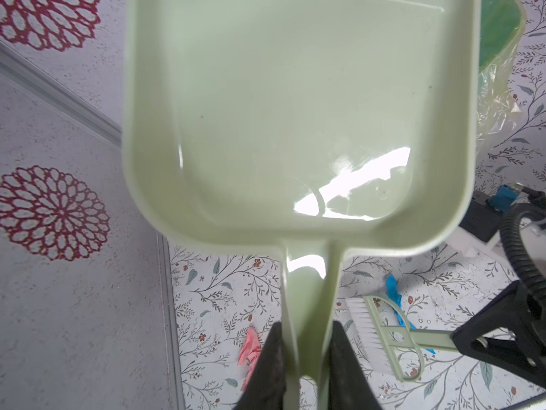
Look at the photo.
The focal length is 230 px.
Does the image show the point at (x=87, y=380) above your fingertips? No.
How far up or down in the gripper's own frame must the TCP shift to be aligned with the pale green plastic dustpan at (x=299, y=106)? 8 centimeters up.
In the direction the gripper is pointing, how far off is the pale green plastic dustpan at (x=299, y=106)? 4 centimeters.
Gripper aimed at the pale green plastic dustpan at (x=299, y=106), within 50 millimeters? No
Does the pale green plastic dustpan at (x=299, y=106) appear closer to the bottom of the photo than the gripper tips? No.
